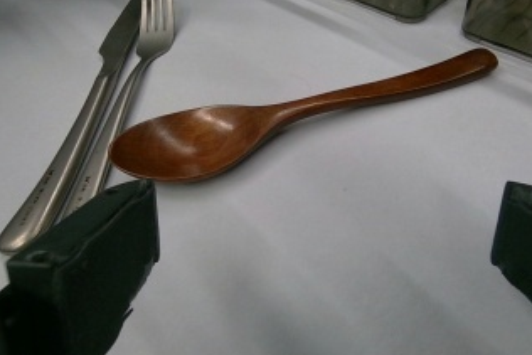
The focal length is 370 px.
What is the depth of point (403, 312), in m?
0.12
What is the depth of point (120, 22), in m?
0.25
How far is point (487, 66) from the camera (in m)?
0.17
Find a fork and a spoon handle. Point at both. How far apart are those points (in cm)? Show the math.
Fork: at (155, 42), depth ~ 22.9 cm
Spoon handle: at (472, 64), depth ~ 17.1 cm
Difference across the image ~ 17.2 cm
Depth difference = 22.9 - 17.1 = 5.8 cm
Total distance = sqrt(difference across the image**2 + depth difference**2) = sqrt(17.2**2 + 5.8**2) = 18.2 cm
